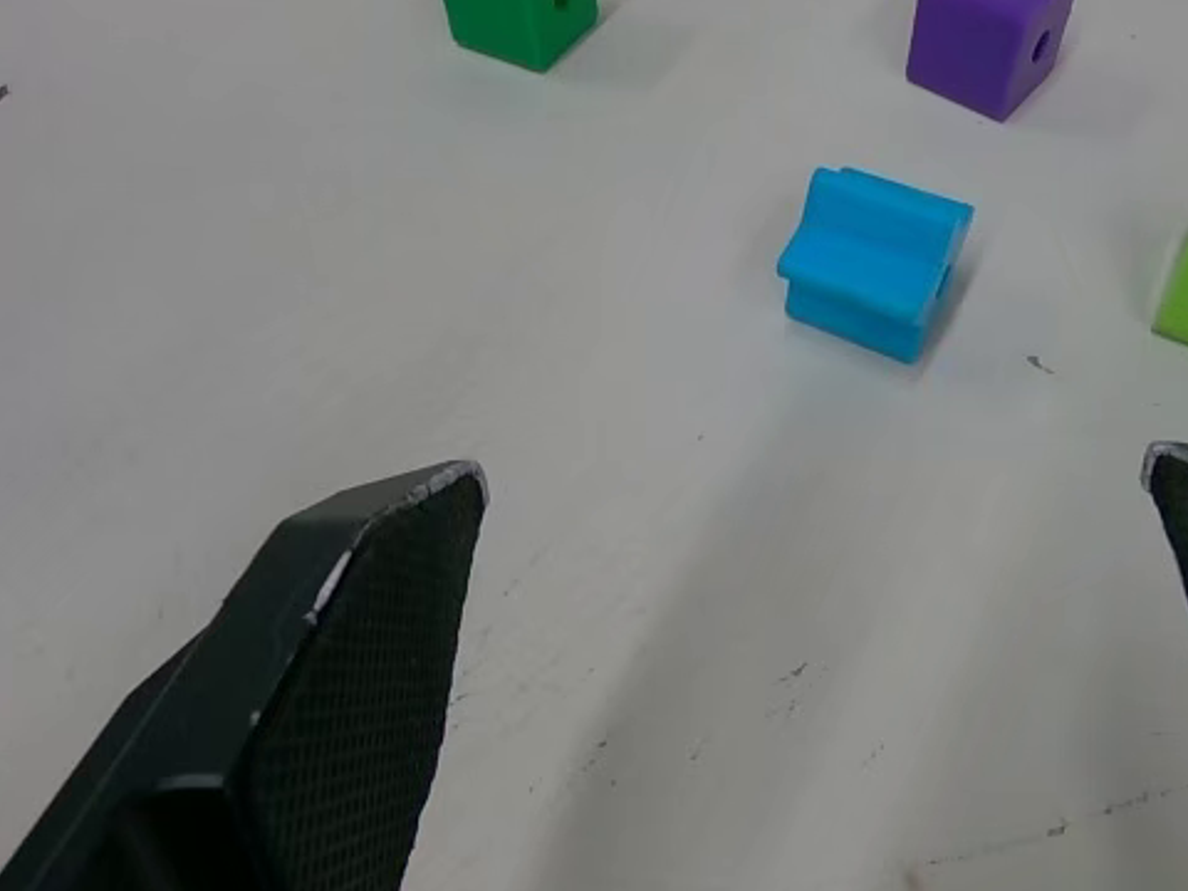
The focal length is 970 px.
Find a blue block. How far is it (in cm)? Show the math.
Location: (869, 253)
Endpoints: (840, 335), (896, 184)
Span in pixels = sqrt((896 - 840)^2 + (335 - 184)^2) = 161 px
True span ≈ 3.2 cm
Depth = focal length * true span / span in pixels = 970 * 3.2 / 161 = 19.3 cm
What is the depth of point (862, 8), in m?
0.291
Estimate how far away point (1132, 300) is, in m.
0.214
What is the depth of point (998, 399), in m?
0.198
